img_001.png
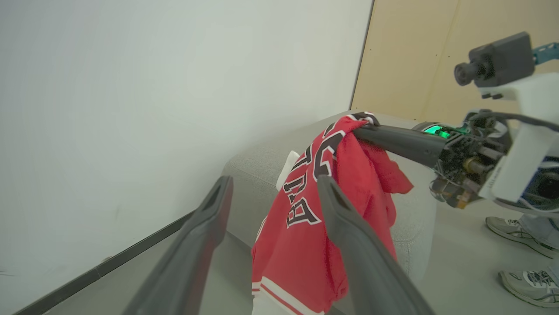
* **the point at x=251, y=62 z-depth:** 33in
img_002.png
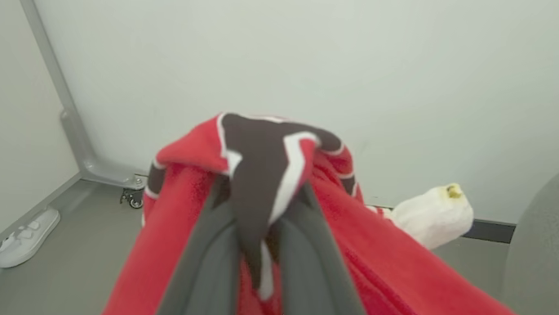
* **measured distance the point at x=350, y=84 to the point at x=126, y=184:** 23in
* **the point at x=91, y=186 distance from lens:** 43in
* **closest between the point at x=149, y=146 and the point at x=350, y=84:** The point at x=350, y=84
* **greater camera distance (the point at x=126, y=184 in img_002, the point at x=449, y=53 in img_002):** The point at x=126, y=184 in img_002
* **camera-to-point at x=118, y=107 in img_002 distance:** 37in
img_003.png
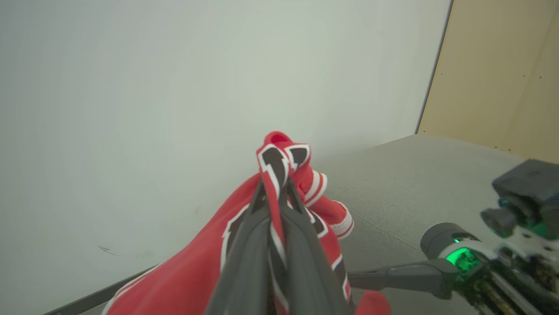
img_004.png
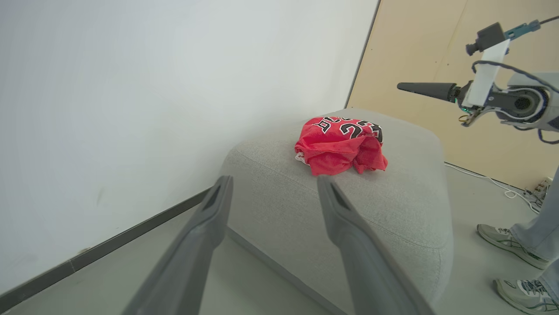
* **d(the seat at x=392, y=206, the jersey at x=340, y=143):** 6in
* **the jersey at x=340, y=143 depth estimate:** 17in
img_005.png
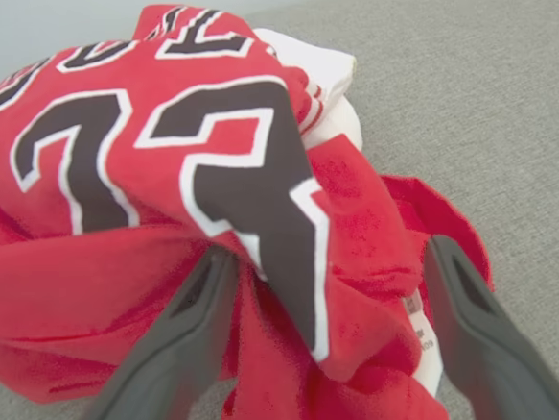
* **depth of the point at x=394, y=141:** 10in
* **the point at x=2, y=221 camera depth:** 5in
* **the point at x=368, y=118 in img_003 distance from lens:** 49in
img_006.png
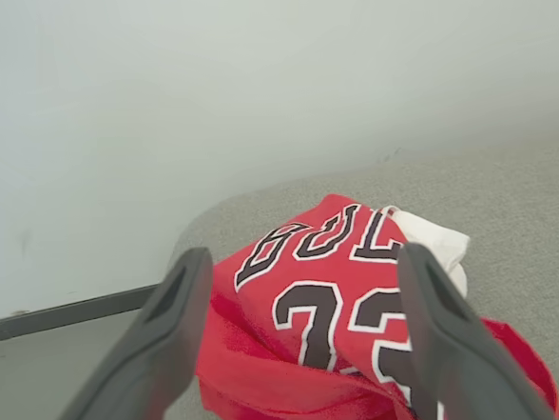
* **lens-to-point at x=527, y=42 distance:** 24in
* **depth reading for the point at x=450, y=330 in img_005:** 3in
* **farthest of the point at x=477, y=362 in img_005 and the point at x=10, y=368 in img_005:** The point at x=10, y=368 in img_005
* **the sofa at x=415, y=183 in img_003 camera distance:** 23in
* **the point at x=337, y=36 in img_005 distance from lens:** 13in
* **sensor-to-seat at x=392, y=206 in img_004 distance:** 16in
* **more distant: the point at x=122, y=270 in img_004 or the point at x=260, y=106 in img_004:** The point at x=260, y=106 in img_004
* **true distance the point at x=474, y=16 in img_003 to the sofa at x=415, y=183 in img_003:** 60in
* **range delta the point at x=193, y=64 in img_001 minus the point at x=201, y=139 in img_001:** -5in
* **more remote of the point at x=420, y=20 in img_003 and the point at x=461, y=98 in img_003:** The point at x=461, y=98 in img_003
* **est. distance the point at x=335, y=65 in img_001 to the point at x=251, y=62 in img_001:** 33in
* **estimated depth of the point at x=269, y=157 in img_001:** 23in
